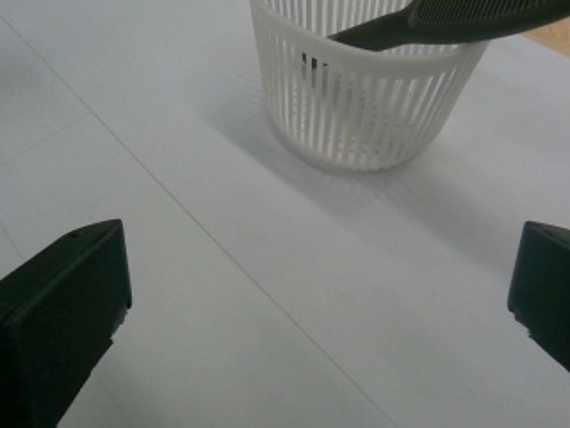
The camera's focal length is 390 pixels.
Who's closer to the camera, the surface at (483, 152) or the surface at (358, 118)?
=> the surface at (358, 118)
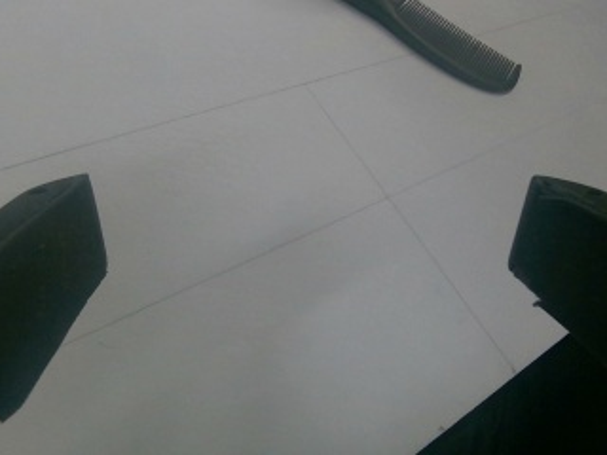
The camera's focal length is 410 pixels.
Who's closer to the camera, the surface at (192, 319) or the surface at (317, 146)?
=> the surface at (192, 319)
